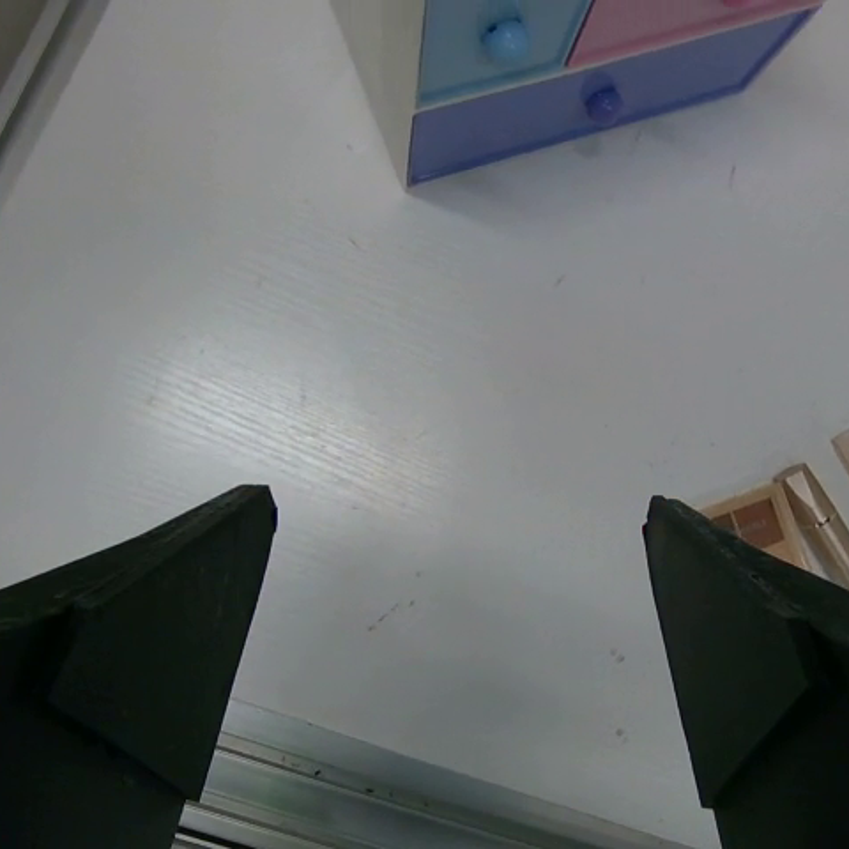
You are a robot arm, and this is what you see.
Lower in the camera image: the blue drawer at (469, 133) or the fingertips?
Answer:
the fingertips
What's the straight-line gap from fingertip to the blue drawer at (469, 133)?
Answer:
26.2 centimetres
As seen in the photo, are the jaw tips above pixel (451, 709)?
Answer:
yes
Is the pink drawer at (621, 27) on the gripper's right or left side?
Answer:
right
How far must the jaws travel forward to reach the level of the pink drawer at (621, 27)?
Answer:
25.3 centimetres
